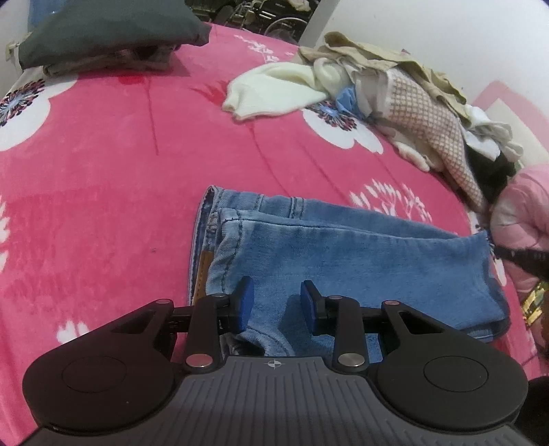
From where this photo was taken, how far away is the spot at pixel (205,257) in millimeters? Answer in JSON. -> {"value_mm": 155}
Range to the pink flowered blanket at (103,172) in millimeters? Answer in JSON. -> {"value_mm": 192}
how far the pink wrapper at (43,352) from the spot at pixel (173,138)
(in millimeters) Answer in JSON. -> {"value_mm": null}
Range to the spot at pixel (314,435) in millimeters? Answer in JSON. -> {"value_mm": 39}
Where in the image do you see a folded dark garment, and how far from the camera (in millimeters)? Answer in JSON. -> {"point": [110, 34], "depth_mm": 227}
